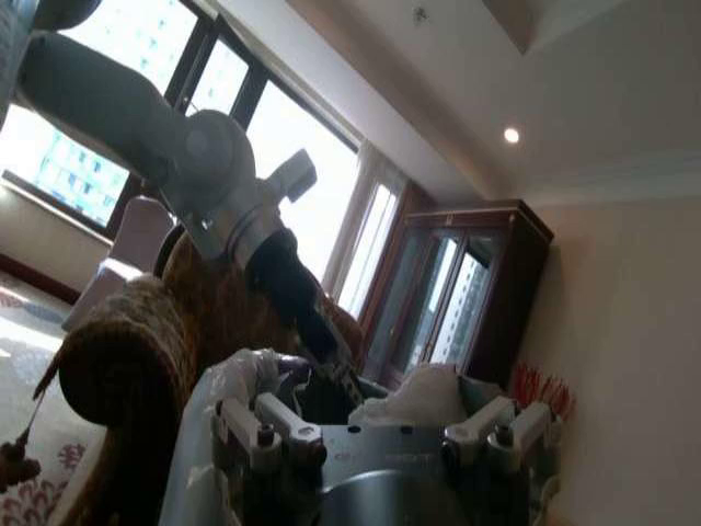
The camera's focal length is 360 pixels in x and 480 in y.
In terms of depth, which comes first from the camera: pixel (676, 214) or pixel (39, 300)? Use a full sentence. Between pixel (39, 300) and pixel (676, 214), the nearer to the camera turns out to be pixel (676, 214).
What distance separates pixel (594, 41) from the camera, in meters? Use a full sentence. Pixel (594, 41) appears at a camera distance of 1.9 metres.
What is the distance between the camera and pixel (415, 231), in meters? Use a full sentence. The picture puts pixel (415, 231) at a depth of 3.9 metres.
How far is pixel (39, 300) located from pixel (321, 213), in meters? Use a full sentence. The vector from pixel (39, 300) to pixel (321, 213) has a length of 2.7 metres.
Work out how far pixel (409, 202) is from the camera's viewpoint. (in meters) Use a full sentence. The distance from the camera to pixel (409, 202) is 4.4 metres.
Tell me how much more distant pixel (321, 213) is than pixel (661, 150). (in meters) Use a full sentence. The distance from the camera to pixel (321, 213) exceeds that to pixel (661, 150) by 2.1 metres.
